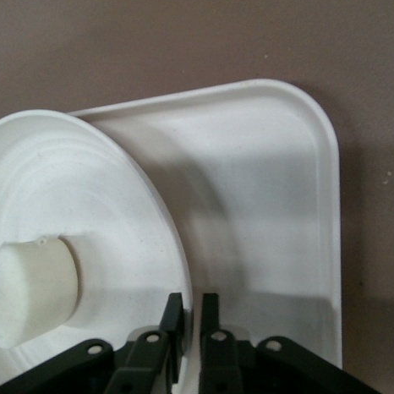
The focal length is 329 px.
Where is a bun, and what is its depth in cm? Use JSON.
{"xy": [30, 293], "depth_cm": 16.9}
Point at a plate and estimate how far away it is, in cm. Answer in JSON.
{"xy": [69, 181], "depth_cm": 19.4}
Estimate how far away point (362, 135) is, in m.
0.132
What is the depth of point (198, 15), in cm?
16.1
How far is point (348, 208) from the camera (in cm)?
13.6
